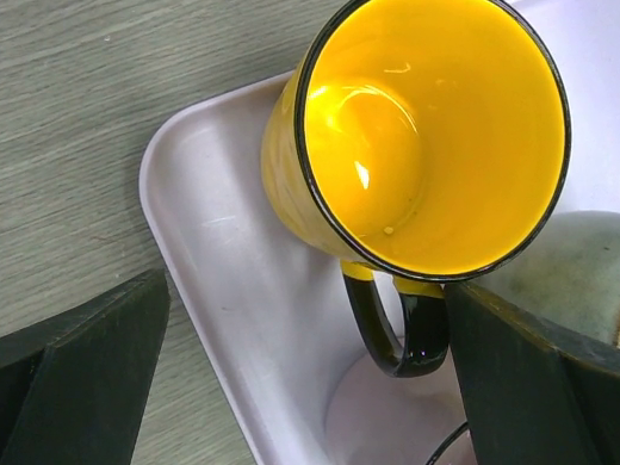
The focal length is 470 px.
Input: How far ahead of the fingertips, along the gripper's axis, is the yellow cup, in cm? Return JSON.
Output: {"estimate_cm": 6.9}
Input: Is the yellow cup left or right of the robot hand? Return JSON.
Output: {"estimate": "right"}
